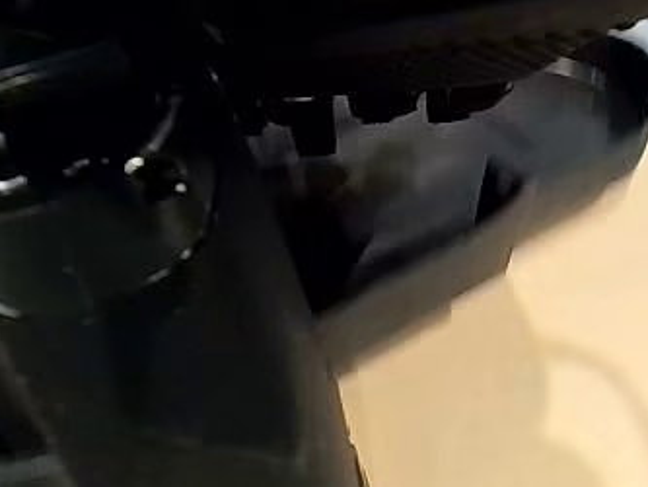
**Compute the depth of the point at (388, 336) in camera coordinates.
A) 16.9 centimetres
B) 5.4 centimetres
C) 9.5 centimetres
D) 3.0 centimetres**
A

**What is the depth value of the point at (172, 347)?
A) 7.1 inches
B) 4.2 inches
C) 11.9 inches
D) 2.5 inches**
D

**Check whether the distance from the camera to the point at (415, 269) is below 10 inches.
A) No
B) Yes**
B

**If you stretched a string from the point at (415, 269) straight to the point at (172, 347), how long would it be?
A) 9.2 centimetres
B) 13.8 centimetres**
A

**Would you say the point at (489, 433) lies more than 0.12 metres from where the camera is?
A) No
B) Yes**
B

